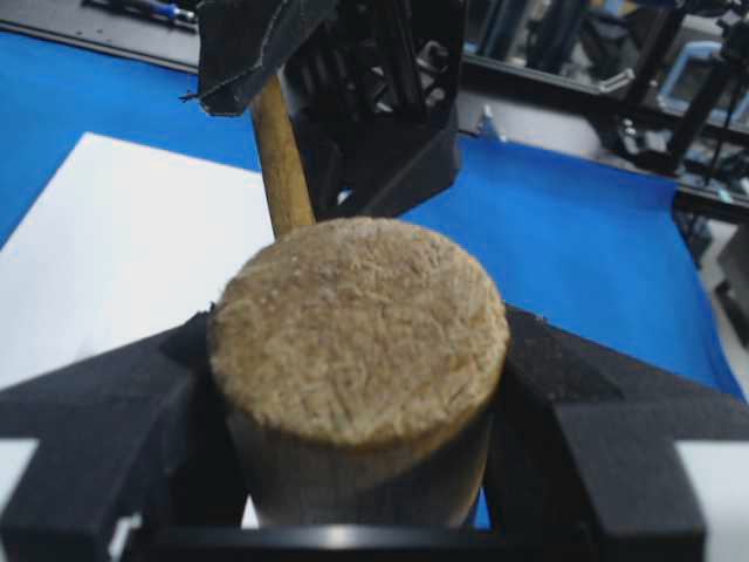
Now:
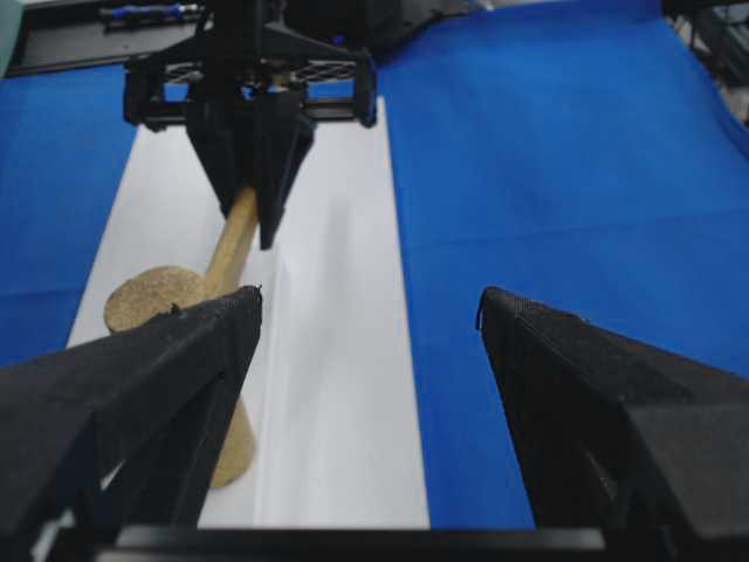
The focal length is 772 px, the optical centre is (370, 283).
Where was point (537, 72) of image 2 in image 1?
[534, 227]
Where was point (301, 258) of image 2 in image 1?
hidden
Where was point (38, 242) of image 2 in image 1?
out of view
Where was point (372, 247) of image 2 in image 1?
hidden
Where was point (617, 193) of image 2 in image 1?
hidden
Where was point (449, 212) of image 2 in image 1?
hidden
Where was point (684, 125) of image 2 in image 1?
[671, 344]
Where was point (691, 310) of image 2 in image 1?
out of view
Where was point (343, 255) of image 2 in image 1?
hidden
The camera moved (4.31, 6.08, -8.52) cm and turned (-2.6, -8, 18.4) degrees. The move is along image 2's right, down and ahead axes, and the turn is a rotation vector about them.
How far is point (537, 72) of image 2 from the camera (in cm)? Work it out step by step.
Match in image 1: (534, 227)
Lens distortion: small
With the camera's turn undone = (534, 227) rotated by (2.6, 8, -18.4) degrees = (617, 120)
Shift in x = 617 - 537 = 80 px
Pixels from centre = 617 - 370 = 247 px
Depth = (focal length · move right - pixels from centre · move ahead) / shift = (772 · 4.31 - 247 · (-8.52)) / 80 = (3327.32 - (-2104.44)) / 80 = 5431.76 / 80 = 67.9 cm
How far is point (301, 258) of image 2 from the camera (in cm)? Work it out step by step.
Match in image 1: hidden, so can't triangulate
Depth by eye ≈ 54.0 cm
